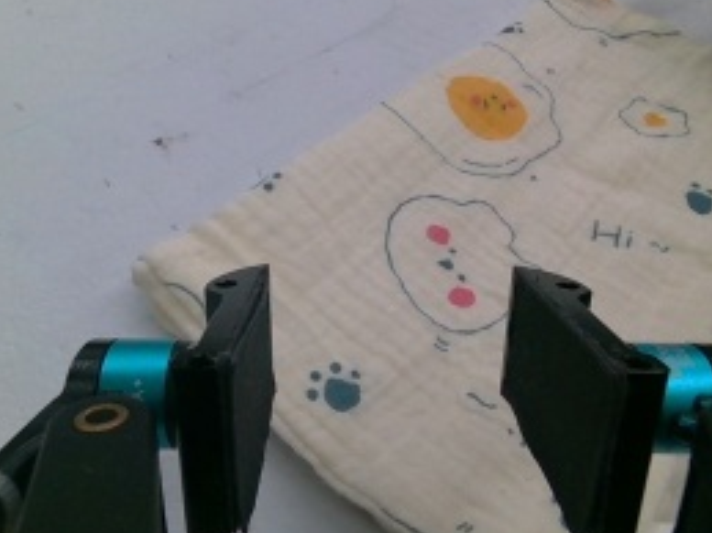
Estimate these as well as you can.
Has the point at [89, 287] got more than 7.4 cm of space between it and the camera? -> Yes
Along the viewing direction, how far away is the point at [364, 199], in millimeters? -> Approximately 203 mm
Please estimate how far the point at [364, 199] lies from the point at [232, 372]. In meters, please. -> Approximately 0.135 m
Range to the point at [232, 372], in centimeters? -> Approximately 7.4 cm
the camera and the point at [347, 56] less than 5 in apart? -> No
